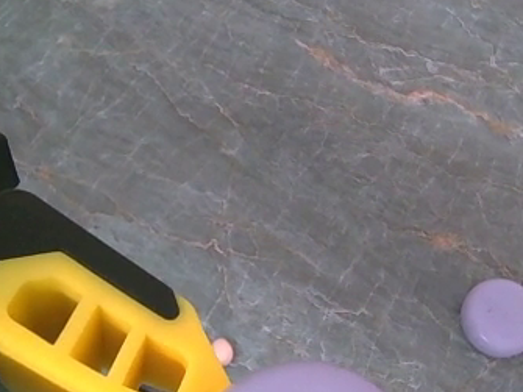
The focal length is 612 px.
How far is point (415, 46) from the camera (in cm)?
45.8
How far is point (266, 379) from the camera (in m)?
0.11
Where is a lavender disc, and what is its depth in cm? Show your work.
Position in the image: (504, 316)
Endpoints: (500, 278), (500, 358)
Size in pixels = 358 − 278 = 80 px
True size ≈ 4.9 cm
Distance = focal length × true size / size in pixels = 612 × 4.9 / 80 = 37.5 cm
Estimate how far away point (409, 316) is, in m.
0.39
